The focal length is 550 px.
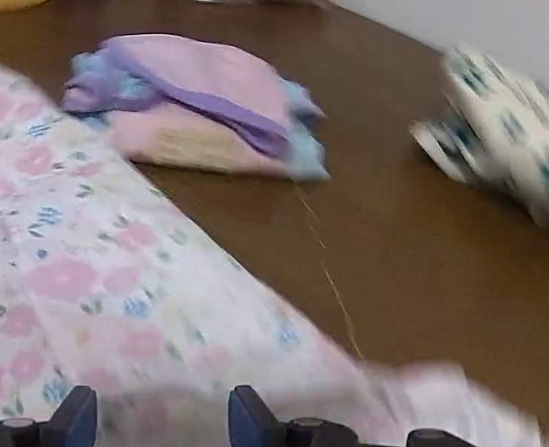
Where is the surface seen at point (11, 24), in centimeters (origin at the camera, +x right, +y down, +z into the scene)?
(-21.6, -17.4, 41.5)

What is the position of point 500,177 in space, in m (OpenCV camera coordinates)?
(0.153, -0.032, 0.351)

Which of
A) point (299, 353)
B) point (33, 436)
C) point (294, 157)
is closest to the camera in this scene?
point (33, 436)

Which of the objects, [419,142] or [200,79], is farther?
[419,142]

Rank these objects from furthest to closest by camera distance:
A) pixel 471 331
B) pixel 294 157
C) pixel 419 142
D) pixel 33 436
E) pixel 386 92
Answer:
pixel 386 92, pixel 419 142, pixel 294 157, pixel 471 331, pixel 33 436

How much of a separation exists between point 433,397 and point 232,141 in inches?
6.77

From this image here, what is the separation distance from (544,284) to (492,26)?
0.374 metres

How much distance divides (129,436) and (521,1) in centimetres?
59.1

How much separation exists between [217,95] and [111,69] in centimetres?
7.3

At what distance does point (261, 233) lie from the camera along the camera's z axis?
286mm

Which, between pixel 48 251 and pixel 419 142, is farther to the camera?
pixel 419 142

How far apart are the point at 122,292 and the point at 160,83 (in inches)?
5.60

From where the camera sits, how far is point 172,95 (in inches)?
12.22

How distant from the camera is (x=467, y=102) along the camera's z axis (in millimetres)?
347

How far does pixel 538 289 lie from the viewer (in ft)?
1.036

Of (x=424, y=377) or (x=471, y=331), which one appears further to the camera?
(x=471, y=331)

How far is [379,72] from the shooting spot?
49.2 centimetres

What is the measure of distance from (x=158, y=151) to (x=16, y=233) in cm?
9.2

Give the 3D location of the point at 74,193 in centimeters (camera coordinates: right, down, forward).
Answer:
(-9.9, -1.6, 26.5)

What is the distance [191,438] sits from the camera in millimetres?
189

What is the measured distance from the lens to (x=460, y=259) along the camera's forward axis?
0.315 meters

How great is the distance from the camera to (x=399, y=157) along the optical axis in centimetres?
38.4

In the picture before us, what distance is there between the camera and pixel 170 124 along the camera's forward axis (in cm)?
30.1
